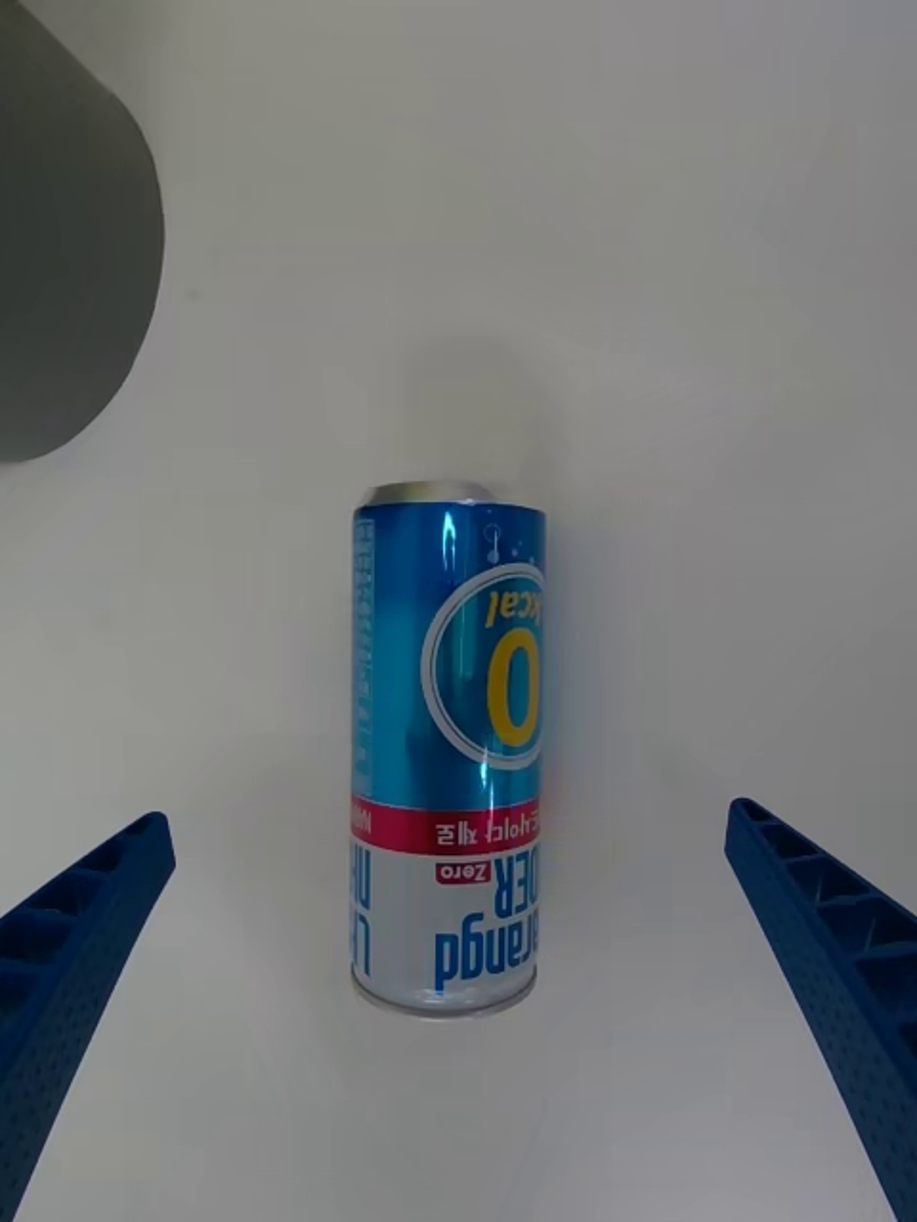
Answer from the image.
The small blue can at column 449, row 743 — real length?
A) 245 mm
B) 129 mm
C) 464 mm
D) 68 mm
B
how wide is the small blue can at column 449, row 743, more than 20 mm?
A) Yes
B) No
A
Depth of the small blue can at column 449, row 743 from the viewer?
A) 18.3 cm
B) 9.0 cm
A
